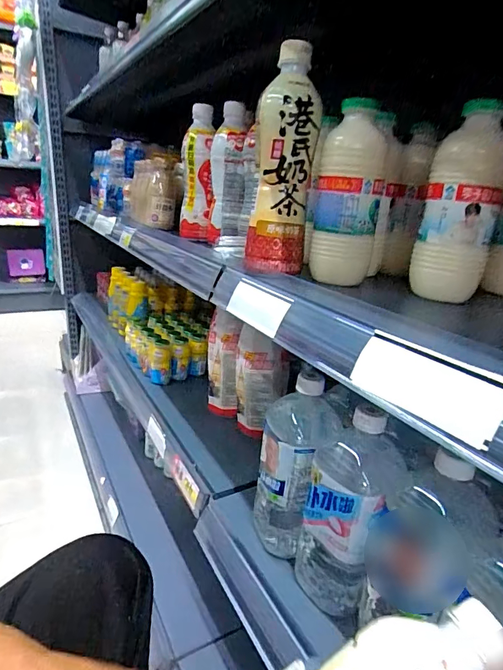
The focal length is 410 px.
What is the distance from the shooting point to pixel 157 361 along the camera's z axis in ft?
2.897

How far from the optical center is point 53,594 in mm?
499

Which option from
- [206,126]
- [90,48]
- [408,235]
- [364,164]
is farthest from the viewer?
[90,48]

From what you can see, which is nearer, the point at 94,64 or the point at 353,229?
the point at 353,229

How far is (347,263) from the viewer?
1.391 ft

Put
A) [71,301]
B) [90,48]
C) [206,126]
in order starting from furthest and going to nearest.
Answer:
[71,301] → [90,48] → [206,126]

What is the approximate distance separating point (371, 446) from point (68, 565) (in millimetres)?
406

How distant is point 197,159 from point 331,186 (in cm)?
33.9

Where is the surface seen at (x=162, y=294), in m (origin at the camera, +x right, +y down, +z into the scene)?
(-0.253, -0.116, 1.172)

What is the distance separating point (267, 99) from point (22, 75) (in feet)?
3.905

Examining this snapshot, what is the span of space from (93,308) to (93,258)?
0.176 m

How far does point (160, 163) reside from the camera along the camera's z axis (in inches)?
32.15

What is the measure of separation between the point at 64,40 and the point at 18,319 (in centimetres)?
178.1

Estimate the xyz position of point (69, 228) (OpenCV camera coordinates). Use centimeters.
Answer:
(-64.8, -38.0, 147.3)

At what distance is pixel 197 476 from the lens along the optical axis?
0.656 meters

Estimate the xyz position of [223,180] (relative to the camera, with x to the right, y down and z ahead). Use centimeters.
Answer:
(-4.2, -23.6, 63.2)

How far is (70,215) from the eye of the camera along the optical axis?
142.4 centimetres

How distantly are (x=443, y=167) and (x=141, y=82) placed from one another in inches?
28.04

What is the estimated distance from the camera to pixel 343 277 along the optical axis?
0.450m

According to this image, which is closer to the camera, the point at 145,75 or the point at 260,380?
the point at 260,380

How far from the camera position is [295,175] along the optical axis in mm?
402

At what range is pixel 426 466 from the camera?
1.232 ft

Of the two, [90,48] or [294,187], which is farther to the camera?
[90,48]
